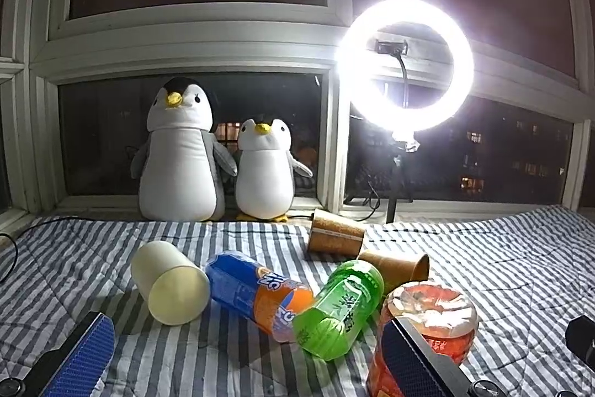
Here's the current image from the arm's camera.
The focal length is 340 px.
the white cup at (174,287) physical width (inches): 2.7
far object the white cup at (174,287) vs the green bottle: white cup
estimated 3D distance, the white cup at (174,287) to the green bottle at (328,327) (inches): 6.5
